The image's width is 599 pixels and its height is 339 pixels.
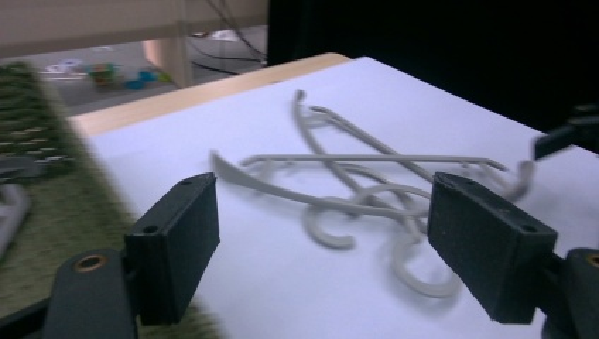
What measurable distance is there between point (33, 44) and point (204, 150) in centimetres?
131.3

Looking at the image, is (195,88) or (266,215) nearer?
(266,215)

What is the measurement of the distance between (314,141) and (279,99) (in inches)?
5.28

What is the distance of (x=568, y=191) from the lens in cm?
41.4

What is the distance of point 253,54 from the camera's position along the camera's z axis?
2.174 meters

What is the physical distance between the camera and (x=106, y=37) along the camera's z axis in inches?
53.57

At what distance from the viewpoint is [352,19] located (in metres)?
1.239

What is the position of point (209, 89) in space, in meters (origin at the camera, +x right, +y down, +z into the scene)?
(-0.162, -0.144, 0.552)

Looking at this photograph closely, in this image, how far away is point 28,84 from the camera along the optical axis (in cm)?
28.2

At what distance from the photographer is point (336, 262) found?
0.292 metres

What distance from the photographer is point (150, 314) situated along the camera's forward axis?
7.1 centimetres

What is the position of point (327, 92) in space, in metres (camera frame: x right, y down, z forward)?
(0.049, -0.138, 0.549)

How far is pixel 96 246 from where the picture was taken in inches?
10.54

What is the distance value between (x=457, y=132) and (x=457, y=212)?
0.468 metres

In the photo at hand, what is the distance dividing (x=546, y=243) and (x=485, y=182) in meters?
0.393

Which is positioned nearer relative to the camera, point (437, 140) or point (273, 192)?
point (273, 192)

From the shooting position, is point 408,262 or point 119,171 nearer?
point 408,262

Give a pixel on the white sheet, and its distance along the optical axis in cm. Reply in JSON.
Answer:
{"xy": [297, 281], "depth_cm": 27.2}
